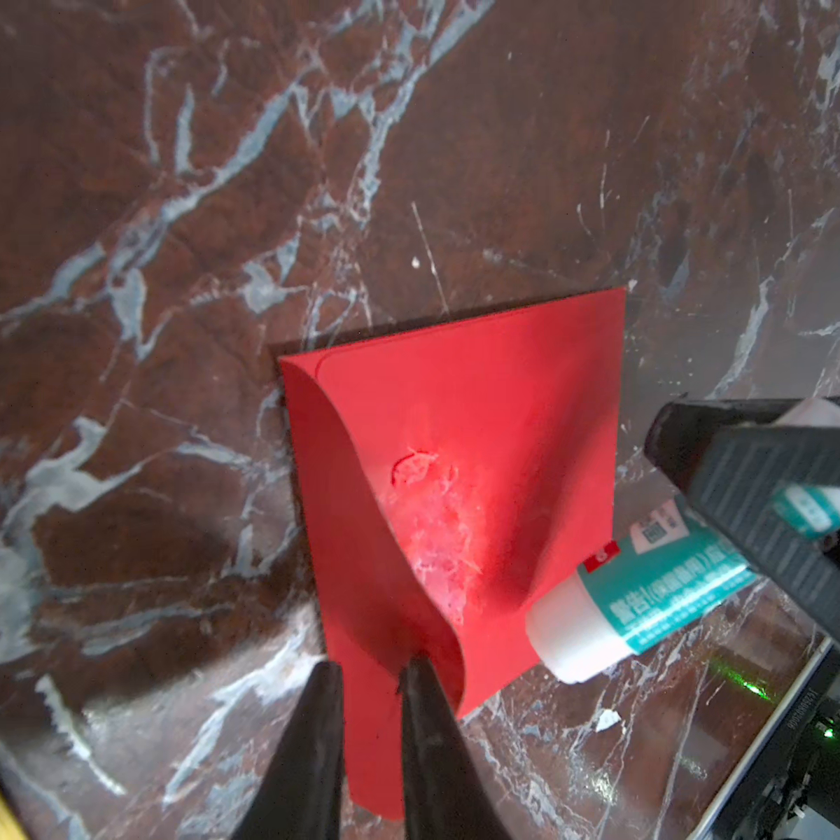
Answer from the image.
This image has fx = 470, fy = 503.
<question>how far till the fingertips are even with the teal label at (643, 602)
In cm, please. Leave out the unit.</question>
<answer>1.8</answer>
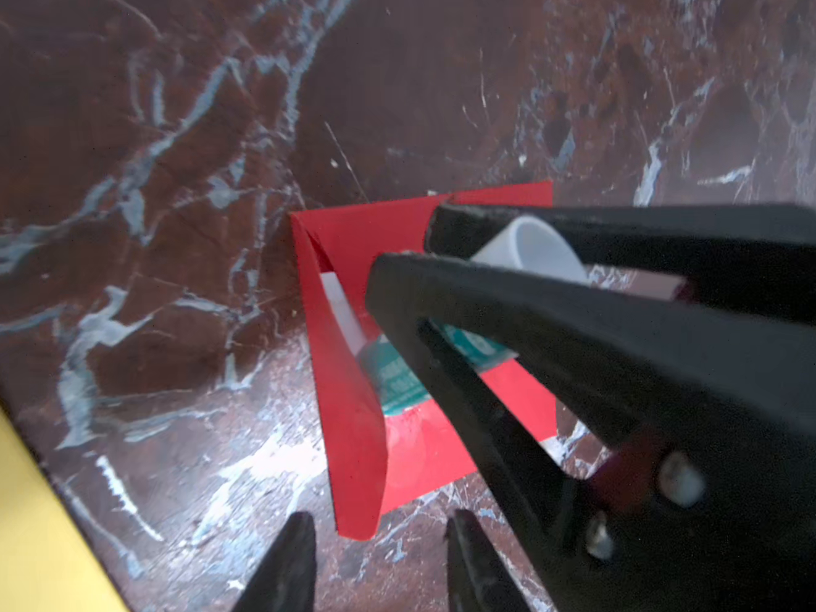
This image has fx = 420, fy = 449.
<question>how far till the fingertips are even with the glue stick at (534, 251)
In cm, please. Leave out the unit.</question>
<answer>1.8</answer>
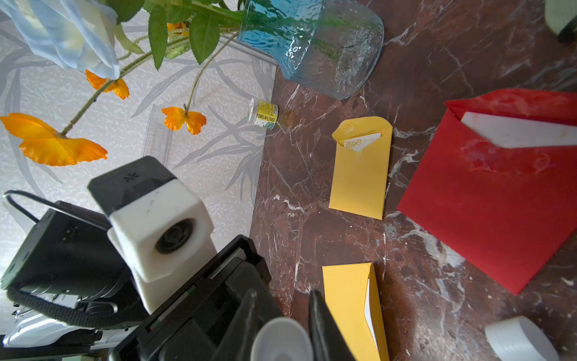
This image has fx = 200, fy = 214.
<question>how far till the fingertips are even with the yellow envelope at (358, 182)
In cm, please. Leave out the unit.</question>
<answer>20.5</answer>
